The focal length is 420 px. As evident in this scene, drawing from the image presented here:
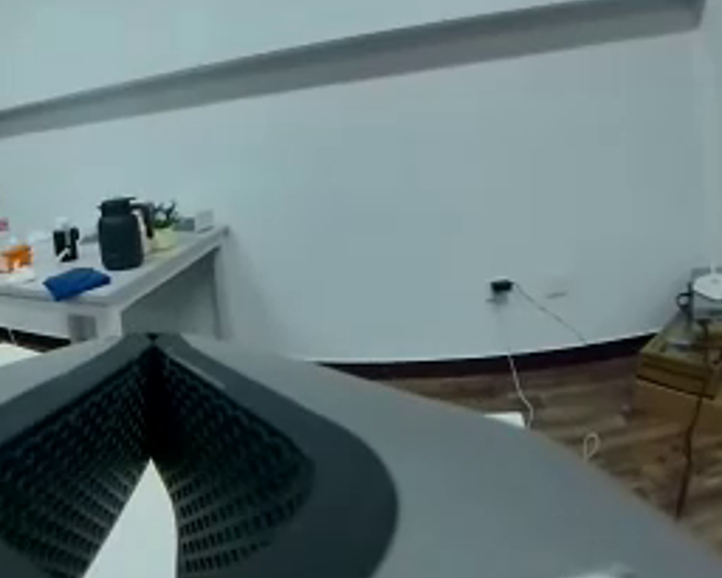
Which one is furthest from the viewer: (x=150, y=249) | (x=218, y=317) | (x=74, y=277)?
(x=218, y=317)

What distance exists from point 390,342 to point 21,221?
2.012 m

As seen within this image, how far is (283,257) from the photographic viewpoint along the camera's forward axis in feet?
6.071

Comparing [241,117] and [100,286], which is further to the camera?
[241,117]

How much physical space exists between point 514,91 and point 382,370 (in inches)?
48.32

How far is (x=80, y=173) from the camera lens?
175.7 centimetres

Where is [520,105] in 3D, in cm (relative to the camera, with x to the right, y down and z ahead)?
(64.2, -63.8, 161.8)

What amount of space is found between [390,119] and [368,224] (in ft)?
1.386

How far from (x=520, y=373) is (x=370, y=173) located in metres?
1.039

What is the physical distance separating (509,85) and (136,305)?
1.871 metres

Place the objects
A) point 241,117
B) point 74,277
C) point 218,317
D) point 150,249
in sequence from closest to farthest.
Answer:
point 74,277, point 150,249, point 241,117, point 218,317

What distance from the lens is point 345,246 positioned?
182.8 cm

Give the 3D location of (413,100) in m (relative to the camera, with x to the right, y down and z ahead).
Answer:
(0.237, -0.700, 1.625)

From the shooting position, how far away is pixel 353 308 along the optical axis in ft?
6.276

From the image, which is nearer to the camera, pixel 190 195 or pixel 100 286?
pixel 100 286

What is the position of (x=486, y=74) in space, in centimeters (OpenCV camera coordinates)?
(52.5, -75.9, 158.2)

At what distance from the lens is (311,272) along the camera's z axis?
1.867m

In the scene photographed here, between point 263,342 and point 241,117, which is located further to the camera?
point 263,342

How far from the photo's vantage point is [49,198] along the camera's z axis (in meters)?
1.802

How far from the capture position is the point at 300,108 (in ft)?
5.404

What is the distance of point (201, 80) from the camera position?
63.26 inches

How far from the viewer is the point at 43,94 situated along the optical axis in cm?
155.1

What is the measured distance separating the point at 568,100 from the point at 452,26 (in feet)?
1.707
